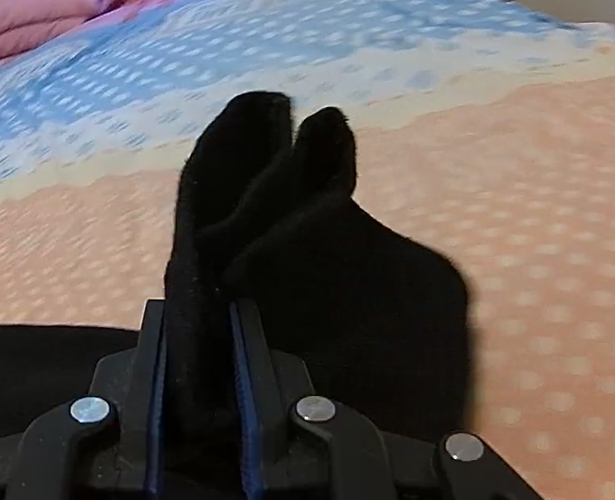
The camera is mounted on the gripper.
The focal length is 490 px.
What's the distance from my viewpoint to the black pants at pixel 269,195? Measure in cm. Write numbers in words. thirteen centimetres
Please report the distance between the lens and point 469,375. Measure in cm. Write numbers in words. twenty-two centimetres
does the camera sit more than 10 centimetres from the bed at pixel 589,235 yes
depth from camera for point 186,206
Measure in cm. Write numbers in words. thirteen centimetres
When you look at this picture and think about how far things are from the camera, which would you say is nearer, point 316,45 or point 50,37? point 316,45
From the camera's point of view, is point 217,88 or point 560,77 farther away? point 217,88
